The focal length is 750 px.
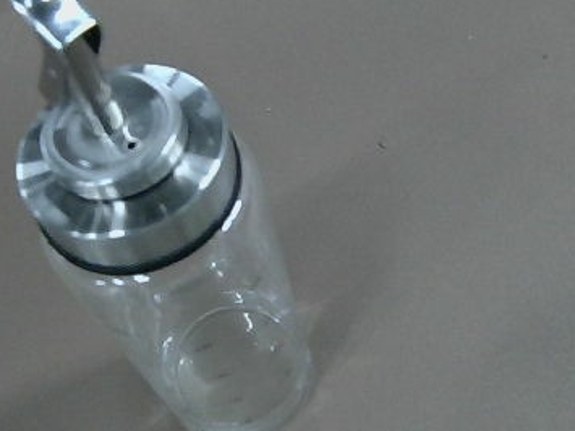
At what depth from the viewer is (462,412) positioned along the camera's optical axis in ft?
0.978

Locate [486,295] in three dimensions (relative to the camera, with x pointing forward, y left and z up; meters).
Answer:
(0.320, -0.085, -0.034)

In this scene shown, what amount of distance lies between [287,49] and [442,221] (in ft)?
0.428

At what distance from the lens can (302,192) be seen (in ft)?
1.169

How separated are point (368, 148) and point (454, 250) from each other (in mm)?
67

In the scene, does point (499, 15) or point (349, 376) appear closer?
point (349, 376)

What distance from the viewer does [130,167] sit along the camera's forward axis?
16.3 centimetres

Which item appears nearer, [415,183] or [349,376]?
[349,376]

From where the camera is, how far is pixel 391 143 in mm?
363

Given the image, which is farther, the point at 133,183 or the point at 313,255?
the point at 313,255

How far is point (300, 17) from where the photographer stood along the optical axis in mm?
410

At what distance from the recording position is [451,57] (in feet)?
1.261

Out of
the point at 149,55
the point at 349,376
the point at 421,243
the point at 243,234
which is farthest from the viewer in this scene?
the point at 149,55

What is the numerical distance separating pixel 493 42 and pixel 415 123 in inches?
2.50

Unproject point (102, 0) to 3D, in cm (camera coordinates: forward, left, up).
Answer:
(43.7, 10.8, 12.6)

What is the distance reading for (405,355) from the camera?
12.28 inches

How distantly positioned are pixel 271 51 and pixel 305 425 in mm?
199

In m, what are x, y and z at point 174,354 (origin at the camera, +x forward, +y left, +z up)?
(0.214, 0.032, -0.040)

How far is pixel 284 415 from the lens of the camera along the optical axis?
292 mm

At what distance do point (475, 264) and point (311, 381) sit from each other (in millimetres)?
88

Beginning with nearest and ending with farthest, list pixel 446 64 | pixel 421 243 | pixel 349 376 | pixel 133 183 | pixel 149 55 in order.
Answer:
pixel 133 183 → pixel 349 376 → pixel 421 243 → pixel 446 64 → pixel 149 55

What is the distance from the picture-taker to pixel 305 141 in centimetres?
37.0
